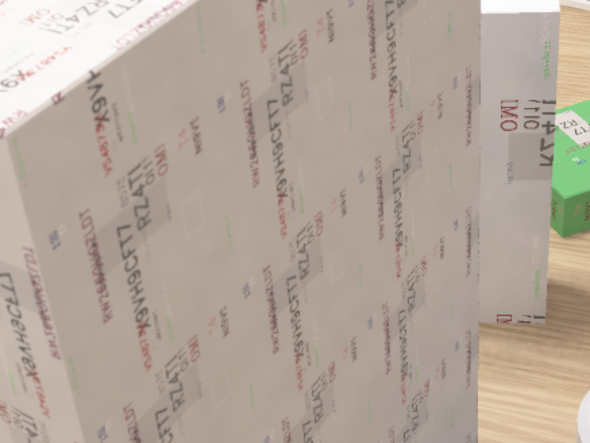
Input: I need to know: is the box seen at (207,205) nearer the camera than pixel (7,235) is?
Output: No
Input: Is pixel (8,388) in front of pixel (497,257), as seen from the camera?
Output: Yes
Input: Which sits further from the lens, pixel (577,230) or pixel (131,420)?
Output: Pixel (577,230)
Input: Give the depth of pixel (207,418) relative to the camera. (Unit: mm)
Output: ~314 millimetres
